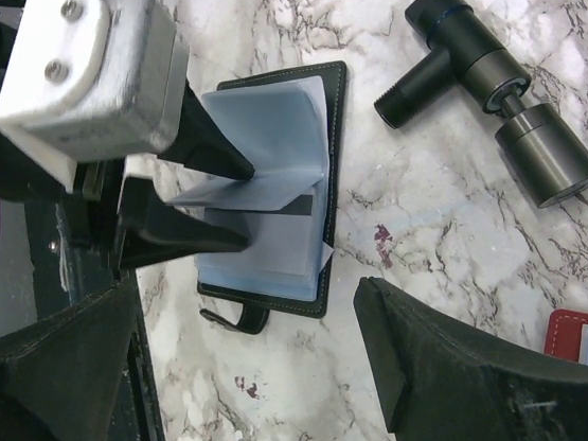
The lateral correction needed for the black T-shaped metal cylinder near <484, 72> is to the right.
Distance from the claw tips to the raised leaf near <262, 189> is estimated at 0.121 meters.
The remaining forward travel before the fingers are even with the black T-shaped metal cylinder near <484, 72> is 0.096 meters.
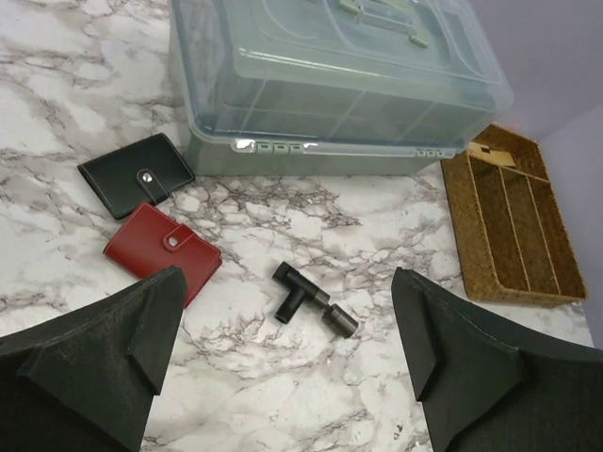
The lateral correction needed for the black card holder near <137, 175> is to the left.
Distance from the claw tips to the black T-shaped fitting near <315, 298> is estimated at 0.320 meters.
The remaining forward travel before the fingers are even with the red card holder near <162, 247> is 0.161 meters.
